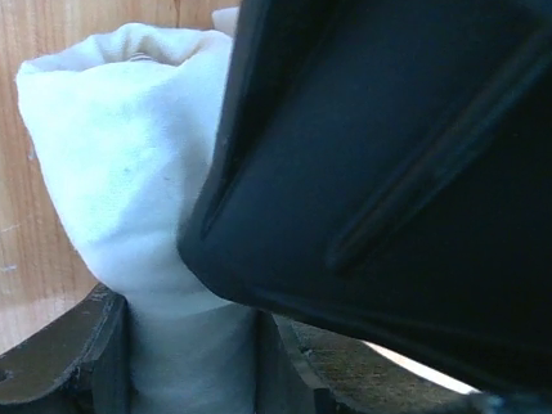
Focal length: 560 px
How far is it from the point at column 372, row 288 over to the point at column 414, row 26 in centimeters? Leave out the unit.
3.4
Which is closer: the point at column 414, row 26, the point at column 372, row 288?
point at column 414, row 26
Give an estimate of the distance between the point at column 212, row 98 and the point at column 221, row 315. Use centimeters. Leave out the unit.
3.9
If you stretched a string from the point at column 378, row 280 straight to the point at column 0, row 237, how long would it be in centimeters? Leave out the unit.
10.0
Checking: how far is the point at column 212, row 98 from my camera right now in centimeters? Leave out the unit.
9.7
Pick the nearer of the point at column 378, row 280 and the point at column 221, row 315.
point at column 378, row 280
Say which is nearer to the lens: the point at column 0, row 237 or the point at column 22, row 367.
point at column 22, row 367
